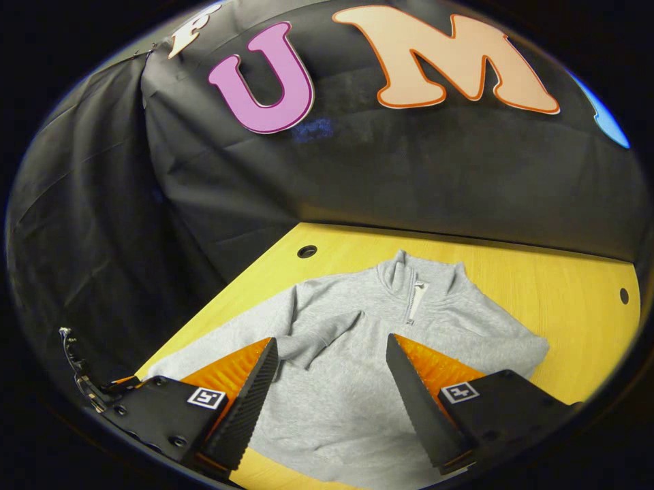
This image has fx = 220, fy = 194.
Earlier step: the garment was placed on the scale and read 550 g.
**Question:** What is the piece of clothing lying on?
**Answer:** The wooden table.

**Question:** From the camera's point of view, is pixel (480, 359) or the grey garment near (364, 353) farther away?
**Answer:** the grey garment near (364, 353)

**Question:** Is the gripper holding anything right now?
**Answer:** No, its fingers are open and nothing is held between them.

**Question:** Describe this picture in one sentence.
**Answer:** A grey pullover with a zip collar lies on a light wooden table in front of a black cloth backdrop with large colourful letters, with two gripper fingers in the foreground.

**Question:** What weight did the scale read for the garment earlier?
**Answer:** The scale read 550 g.

